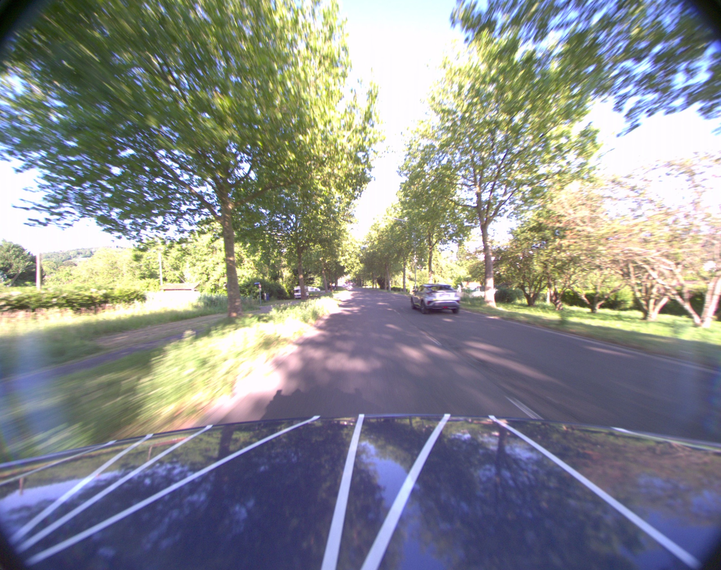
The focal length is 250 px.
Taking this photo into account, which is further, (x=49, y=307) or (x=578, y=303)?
(x=578, y=303)

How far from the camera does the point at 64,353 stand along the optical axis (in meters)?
10.2

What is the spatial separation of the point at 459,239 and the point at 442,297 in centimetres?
1702

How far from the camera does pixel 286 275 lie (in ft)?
169

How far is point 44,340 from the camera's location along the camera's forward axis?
11117 millimetres

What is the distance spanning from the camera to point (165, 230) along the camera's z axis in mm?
15258

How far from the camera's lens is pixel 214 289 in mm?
36579

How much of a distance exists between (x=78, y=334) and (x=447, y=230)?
102 feet

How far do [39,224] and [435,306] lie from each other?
573 inches

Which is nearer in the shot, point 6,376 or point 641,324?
point 6,376

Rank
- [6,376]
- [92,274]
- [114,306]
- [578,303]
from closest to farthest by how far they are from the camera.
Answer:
[6,376]
[114,306]
[578,303]
[92,274]

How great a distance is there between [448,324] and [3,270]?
97.4 m

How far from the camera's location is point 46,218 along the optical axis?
9256mm

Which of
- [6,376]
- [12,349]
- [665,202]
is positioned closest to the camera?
[6,376]

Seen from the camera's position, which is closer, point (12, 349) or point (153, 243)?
point (12, 349)

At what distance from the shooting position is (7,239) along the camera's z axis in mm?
60521

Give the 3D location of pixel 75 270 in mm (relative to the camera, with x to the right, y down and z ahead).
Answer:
(-58731, -3578, 51903)

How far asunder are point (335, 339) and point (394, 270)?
5551 centimetres

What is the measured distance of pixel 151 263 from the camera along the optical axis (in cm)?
6441

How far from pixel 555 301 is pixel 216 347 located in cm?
2712

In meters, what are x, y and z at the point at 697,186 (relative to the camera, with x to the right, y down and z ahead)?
(17.46, -5.25, 13.18)

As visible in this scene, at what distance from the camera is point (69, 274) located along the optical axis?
190 feet

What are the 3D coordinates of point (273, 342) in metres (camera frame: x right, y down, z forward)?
(-2.42, 1.50, 6.97)
